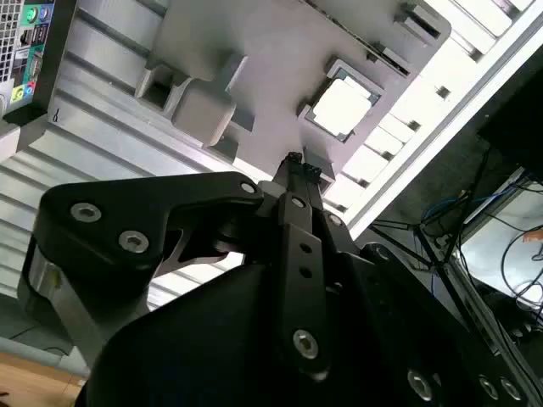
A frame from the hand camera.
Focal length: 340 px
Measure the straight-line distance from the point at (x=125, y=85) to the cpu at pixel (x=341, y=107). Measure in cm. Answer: Looks like 20.8 centimeters.
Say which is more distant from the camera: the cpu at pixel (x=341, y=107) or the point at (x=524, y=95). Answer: That would be the point at (x=524, y=95).
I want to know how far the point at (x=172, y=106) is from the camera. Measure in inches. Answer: The camera is 11.5 inches from the point at (x=172, y=106).
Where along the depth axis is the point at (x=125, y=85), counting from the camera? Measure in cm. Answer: About 32.5 centimeters from the camera.
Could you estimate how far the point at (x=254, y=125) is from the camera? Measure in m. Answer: It's 0.336 meters away.
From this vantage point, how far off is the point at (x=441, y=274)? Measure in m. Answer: Around 1.078 meters.
